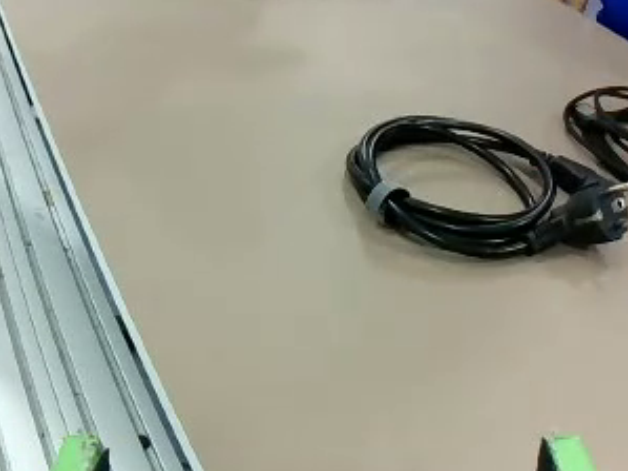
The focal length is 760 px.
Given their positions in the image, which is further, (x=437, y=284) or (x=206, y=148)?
(x=206, y=148)

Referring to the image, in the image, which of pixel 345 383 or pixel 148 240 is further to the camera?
pixel 148 240

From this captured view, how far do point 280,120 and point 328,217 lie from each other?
0.11m

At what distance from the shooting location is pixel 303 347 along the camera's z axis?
345 mm

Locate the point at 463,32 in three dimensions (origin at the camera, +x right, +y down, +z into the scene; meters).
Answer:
(0.140, -0.191, 0.685)

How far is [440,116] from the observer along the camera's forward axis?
54.4 cm

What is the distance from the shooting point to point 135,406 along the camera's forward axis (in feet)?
1.56

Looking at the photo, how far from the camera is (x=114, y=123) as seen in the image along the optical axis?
0.48 metres

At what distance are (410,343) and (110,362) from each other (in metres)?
0.24

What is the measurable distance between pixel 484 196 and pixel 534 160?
0.04 m

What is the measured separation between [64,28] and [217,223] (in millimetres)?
302

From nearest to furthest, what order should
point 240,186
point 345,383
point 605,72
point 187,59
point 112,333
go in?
point 345,383, point 240,186, point 112,333, point 187,59, point 605,72

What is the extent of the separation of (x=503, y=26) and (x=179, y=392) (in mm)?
545

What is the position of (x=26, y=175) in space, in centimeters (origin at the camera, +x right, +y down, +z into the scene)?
(-27.1, -5.8, 67.9)

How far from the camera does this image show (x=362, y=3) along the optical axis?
2.339ft

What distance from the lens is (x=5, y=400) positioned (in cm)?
46.9

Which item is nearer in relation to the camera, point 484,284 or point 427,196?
point 484,284

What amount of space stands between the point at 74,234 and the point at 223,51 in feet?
0.64

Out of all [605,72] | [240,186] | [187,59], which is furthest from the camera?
[605,72]

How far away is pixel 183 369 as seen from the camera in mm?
325

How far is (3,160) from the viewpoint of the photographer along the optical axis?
69.5cm

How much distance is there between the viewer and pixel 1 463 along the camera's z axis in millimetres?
430

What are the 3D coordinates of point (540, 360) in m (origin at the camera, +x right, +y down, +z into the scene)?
(0.111, 0.060, 0.355)
